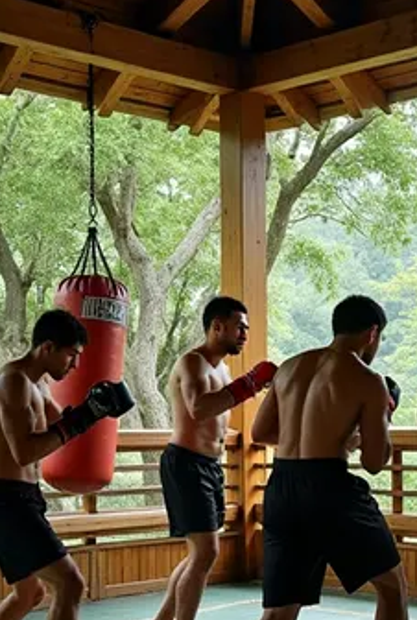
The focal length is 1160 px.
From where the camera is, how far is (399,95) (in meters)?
8.31

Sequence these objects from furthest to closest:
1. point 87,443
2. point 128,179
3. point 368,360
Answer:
point 128,179 > point 87,443 > point 368,360

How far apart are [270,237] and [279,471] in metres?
11.1

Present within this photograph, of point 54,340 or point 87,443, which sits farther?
point 87,443

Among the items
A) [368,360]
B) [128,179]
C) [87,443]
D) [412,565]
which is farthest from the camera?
[128,179]

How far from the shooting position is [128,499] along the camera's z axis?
15.9 meters

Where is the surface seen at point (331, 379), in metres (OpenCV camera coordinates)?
(0.43, 0.24, 4.01)

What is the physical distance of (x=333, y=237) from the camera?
77.8ft

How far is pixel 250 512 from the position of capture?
27.1 feet

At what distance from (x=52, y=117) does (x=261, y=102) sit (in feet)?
18.9

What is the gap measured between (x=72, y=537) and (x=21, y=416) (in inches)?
128

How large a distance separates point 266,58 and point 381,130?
22.5ft

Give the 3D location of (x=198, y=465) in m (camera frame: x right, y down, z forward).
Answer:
(-0.05, 0.75, 5.55)

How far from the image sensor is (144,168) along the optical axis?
1436 centimetres

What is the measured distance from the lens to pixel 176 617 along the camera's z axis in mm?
5583

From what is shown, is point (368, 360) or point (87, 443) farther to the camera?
point (87, 443)

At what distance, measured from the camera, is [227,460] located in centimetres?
833

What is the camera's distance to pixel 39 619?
685cm

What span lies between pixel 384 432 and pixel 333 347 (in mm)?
356

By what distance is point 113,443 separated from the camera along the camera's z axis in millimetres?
6165

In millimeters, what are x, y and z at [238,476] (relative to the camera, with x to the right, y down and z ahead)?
(219, 1202, 8323)

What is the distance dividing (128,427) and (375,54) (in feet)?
28.1
